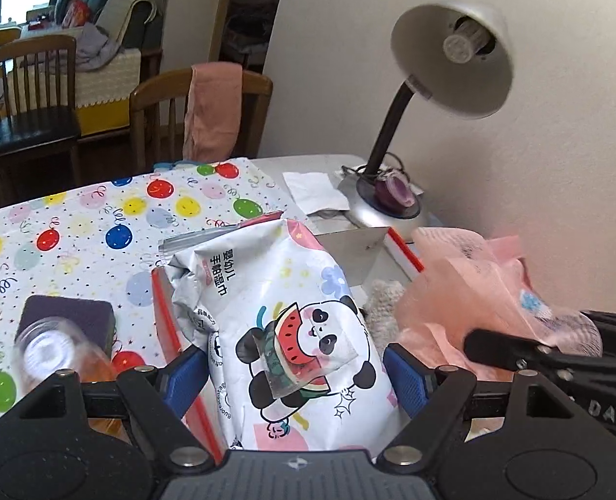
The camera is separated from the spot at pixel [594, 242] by 498 mm.
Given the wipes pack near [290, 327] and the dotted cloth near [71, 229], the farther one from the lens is the dotted cloth.
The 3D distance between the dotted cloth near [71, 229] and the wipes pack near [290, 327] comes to 454 mm.
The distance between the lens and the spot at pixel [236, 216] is 549 mm.
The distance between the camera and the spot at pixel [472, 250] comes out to 188 mm.
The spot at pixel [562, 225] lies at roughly 542 mm from the camera.
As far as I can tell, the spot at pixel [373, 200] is 615 mm from the camera.
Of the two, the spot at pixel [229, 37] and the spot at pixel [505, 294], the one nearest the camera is the spot at pixel [505, 294].
